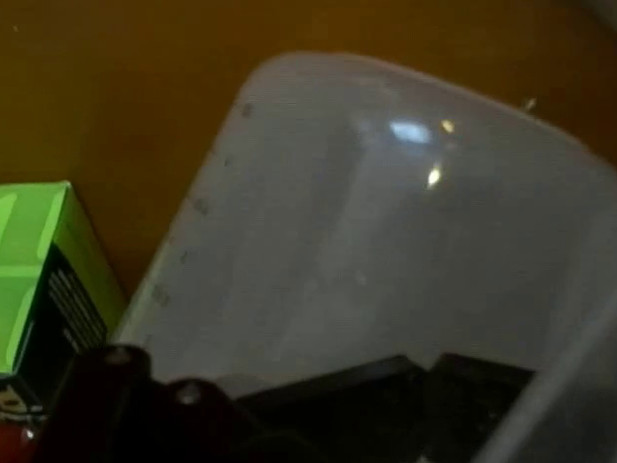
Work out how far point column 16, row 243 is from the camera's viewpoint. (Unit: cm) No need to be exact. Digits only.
24
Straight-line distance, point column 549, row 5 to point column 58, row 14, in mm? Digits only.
142
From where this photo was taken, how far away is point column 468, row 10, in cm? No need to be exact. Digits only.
21
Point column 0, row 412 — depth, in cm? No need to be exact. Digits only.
22
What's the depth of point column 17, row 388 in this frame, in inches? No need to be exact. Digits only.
8
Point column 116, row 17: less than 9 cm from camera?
No.
